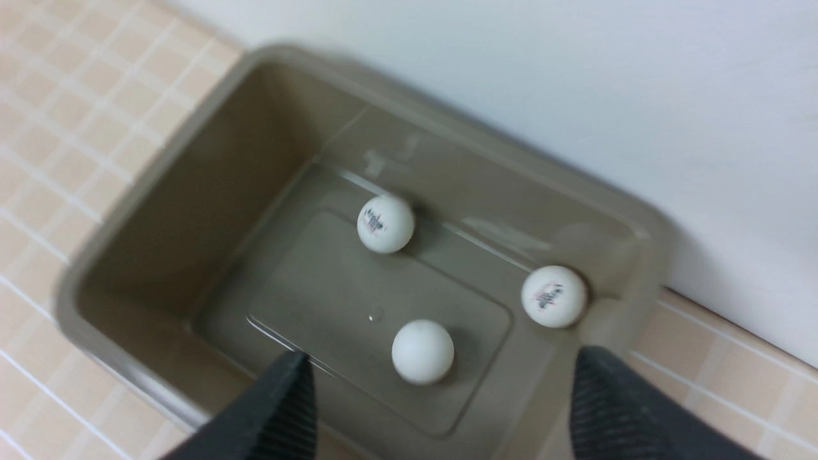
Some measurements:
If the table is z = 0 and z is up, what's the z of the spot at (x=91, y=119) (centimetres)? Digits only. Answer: 0.0
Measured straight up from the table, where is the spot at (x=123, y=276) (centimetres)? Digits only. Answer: 7.0
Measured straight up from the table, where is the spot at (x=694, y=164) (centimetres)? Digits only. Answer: 13.9
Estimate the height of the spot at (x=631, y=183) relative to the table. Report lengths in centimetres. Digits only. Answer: 9.6
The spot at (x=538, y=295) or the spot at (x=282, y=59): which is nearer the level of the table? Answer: spot at (x=538, y=295)
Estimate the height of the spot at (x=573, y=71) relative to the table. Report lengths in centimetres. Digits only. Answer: 16.2
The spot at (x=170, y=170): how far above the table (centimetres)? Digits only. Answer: 9.1
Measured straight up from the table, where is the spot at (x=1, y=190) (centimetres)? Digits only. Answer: 0.0
